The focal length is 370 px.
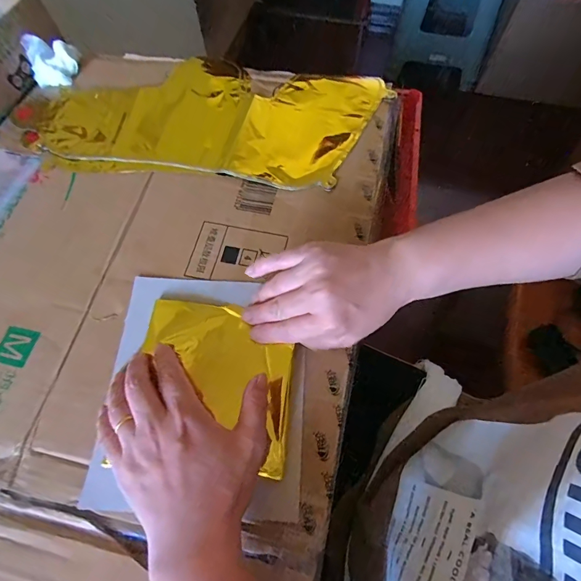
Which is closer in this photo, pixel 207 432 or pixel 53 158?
pixel 207 432

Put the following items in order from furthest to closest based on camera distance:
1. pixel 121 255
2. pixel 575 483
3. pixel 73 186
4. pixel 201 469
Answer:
pixel 73 186, pixel 121 255, pixel 201 469, pixel 575 483

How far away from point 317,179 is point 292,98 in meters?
0.131

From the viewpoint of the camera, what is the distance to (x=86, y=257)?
0.361 meters

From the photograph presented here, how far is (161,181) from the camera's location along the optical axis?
0.398m

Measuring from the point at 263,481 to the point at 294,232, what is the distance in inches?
8.92

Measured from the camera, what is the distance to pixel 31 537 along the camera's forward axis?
269 mm

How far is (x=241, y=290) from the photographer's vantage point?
13.60 inches

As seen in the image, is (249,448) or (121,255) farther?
(121,255)

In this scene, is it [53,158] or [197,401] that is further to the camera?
[53,158]

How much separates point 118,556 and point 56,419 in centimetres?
11.6

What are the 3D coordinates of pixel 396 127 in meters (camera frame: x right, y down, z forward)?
(0.126, -0.194, 0.438)

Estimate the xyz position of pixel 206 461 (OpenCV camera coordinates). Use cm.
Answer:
(-5.5, 11.1, 23.8)

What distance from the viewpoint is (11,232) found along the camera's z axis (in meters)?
0.382

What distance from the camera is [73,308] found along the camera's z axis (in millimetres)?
343

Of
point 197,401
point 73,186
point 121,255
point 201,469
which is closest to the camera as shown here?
point 201,469

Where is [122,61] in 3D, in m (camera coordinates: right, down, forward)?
(-0.230, -0.314, 0.503)

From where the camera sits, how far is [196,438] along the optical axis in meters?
0.246

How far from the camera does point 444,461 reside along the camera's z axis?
1.083 feet

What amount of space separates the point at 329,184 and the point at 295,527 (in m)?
0.316

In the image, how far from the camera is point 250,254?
36.5 cm

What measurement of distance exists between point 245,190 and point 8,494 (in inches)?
13.12

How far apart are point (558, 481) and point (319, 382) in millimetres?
167
